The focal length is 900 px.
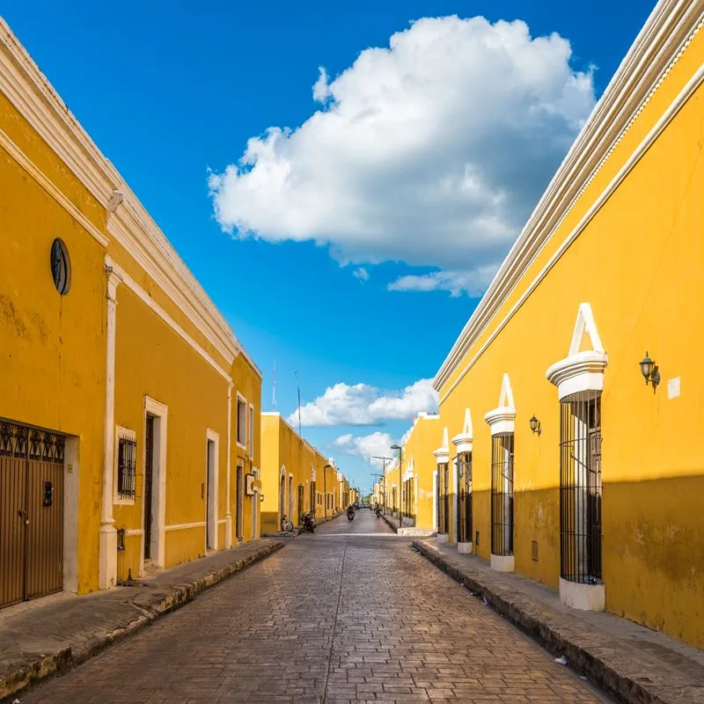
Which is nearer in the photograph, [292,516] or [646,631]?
[646,631]

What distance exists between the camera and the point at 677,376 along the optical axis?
7.68m

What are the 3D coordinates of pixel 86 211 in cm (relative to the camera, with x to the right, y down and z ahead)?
(-323, -171, 1091)

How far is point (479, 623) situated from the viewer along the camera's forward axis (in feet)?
32.6

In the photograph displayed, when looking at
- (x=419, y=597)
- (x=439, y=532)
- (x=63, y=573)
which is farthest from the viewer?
(x=439, y=532)

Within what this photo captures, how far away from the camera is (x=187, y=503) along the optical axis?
692 inches

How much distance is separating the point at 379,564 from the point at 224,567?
14.1ft

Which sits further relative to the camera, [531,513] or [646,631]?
[531,513]

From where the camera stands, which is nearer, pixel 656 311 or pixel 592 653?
pixel 592 653

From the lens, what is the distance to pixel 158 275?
15.0 metres

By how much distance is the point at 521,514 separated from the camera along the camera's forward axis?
1470 centimetres

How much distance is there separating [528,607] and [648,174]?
469 centimetres

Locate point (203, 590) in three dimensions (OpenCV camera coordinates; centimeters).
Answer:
(-222, 356, 1342)

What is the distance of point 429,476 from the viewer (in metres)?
39.4

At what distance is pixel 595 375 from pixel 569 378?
590mm

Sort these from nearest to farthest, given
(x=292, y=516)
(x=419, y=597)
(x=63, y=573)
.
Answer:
(x=63, y=573) < (x=419, y=597) < (x=292, y=516)

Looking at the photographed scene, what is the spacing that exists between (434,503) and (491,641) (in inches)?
1047

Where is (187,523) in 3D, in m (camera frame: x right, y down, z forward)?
(-3.20, 3.34, 17.52)

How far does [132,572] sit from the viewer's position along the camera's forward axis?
12.9 m

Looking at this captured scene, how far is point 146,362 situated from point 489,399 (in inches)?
298

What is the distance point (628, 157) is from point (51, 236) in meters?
6.12

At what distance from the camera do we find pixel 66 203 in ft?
33.0

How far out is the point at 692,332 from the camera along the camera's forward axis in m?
7.32
